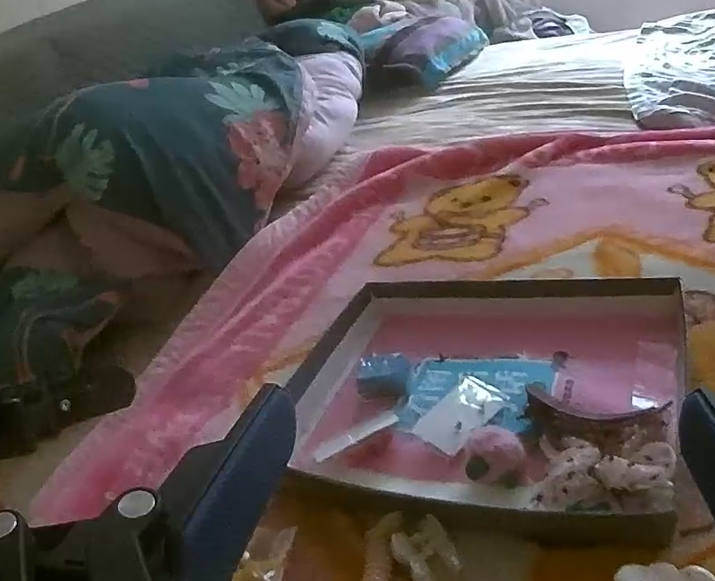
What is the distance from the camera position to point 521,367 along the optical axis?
414 mm

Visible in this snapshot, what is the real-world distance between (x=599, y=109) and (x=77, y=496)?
38.55 inches

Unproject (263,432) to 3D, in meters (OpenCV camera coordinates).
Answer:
(-0.022, 0.032, 0.117)

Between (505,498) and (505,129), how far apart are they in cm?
76.9

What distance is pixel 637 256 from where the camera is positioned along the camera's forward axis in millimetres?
480

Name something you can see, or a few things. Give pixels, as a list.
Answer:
- shallow brown box [674, 342]

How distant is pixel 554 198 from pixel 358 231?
26.6 centimetres

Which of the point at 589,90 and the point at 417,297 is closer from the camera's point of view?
the point at 417,297

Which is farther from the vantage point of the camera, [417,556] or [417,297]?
[417,297]

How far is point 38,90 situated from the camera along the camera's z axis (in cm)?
125.2

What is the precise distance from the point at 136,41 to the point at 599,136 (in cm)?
152.5

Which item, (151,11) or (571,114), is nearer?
(571,114)

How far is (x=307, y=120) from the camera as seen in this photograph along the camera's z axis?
80.5 cm

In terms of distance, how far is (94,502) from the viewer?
448 mm

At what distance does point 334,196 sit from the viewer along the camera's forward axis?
817 millimetres

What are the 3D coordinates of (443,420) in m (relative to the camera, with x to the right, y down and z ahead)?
(0.060, 0.095, 0.382)

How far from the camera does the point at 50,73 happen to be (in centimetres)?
129.2

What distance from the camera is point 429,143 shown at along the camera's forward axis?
98.7 cm
